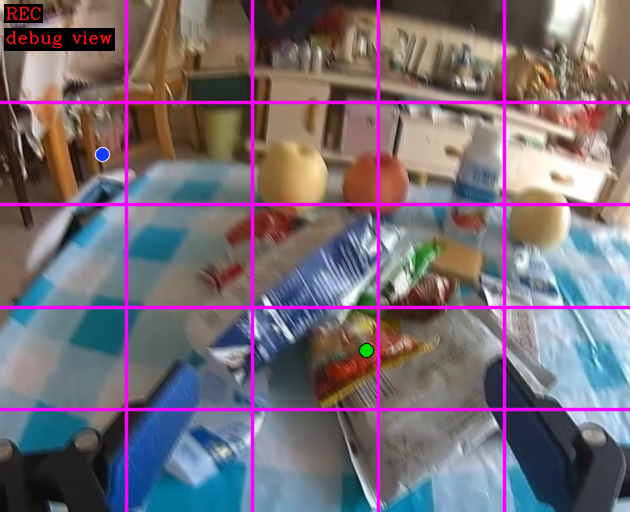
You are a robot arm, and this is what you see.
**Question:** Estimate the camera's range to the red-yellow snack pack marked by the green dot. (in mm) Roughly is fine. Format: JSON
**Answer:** {"value_mm": 188}

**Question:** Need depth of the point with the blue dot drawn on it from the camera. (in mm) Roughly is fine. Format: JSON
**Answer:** {"value_mm": 1452}

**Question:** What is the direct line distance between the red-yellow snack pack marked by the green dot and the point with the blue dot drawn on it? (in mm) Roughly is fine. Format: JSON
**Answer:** {"value_mm": 1751}

